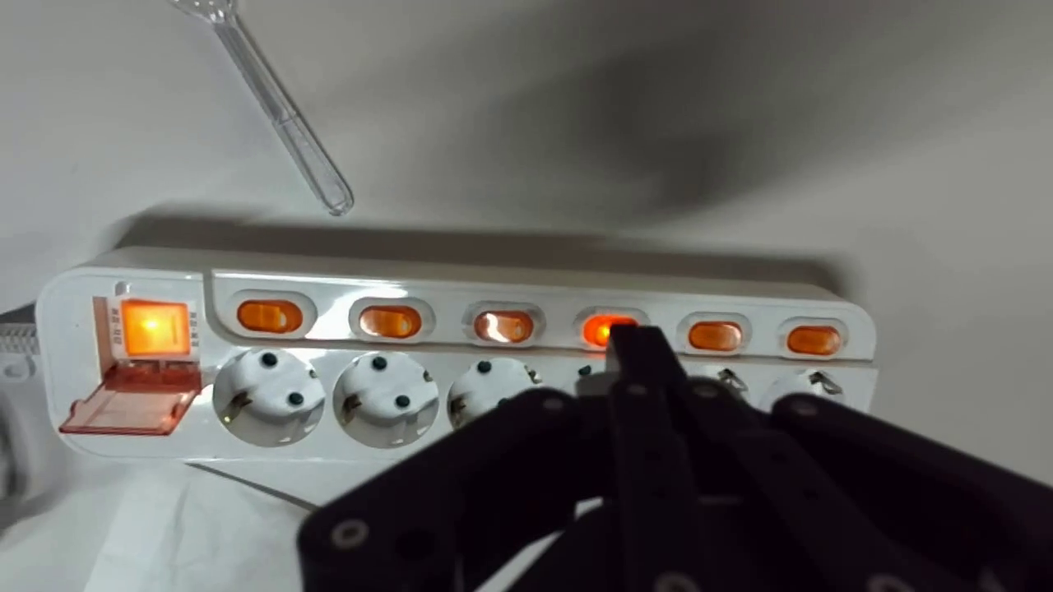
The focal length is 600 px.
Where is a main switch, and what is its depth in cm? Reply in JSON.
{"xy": [154, 328], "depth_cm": 21.2}
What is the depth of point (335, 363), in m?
0.222
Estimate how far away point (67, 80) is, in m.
0.217
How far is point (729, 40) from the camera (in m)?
0.240
